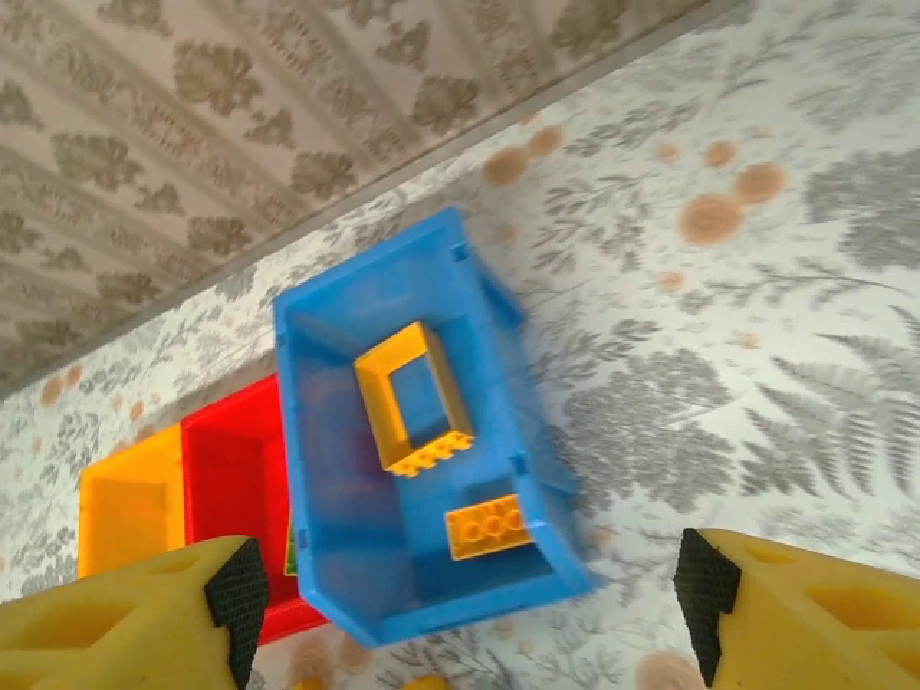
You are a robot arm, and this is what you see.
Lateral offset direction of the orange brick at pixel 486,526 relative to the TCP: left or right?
right
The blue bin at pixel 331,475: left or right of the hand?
left
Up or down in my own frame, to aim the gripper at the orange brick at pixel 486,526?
down
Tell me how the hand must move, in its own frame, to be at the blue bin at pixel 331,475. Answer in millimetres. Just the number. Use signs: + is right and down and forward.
-87, 162, 229
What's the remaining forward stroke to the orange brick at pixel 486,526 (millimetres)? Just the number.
219
